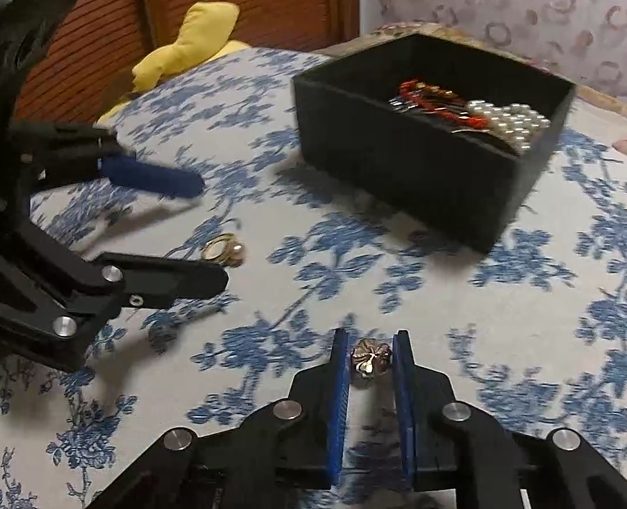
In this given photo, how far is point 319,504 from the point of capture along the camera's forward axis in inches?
3.92

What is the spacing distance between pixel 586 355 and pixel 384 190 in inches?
5.00

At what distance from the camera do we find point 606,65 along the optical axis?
1175 millimetres

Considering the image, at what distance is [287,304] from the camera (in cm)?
15.4

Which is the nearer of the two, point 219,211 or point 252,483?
point 252,483

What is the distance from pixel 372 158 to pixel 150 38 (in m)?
0.865

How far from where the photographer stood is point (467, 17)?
1555mm

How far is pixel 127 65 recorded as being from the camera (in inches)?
28.47

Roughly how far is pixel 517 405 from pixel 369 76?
0.210 m

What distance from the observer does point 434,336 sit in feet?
0.440

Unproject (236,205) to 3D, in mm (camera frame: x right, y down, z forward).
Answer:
(-44, -28, 200)

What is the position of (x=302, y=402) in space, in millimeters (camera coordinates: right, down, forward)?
(-4, 36, 83)

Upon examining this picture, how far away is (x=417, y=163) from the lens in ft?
0.492

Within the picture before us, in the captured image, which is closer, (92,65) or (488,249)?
(488,249)

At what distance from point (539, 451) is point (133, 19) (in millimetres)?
1006

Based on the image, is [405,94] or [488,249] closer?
[488,249]

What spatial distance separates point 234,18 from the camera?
23.10 inches

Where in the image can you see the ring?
[223,250]
